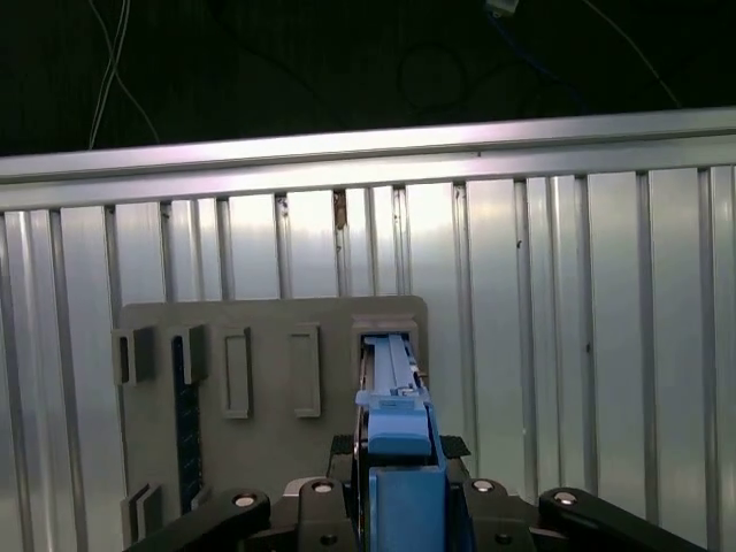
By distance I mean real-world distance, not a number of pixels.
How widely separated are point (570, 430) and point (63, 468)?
0.36m

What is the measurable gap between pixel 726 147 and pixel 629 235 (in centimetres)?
8.3

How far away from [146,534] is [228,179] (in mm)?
237

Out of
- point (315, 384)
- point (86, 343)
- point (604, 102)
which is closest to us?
point (315, 384)

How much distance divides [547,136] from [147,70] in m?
1.19

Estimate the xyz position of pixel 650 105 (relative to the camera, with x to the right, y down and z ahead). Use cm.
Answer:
(69.8, -43.0, 110.5)

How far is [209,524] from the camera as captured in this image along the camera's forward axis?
9.6cm

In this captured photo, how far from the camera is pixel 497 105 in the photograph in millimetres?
1121

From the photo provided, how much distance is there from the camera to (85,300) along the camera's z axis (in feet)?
1.04

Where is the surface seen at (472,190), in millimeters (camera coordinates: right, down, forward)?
(71, -60, 304)

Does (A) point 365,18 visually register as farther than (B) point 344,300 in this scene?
Yes

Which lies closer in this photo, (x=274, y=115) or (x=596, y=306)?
(x=596, y=306)

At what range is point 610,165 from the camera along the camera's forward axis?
11.71 inches

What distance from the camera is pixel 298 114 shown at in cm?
114.6

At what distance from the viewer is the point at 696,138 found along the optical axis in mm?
295

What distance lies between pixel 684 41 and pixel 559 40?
0.30 m

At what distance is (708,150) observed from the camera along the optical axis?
11.59 inches

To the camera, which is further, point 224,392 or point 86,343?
point 86,343

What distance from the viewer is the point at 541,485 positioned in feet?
1.01

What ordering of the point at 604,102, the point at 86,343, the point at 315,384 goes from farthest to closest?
the point at 604,102 → the point at 86,343 → the point at 315,384

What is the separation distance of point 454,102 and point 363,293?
3.147ft

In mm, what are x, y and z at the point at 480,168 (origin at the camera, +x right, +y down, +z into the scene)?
(76, -75, 302)

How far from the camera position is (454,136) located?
11.85 inches
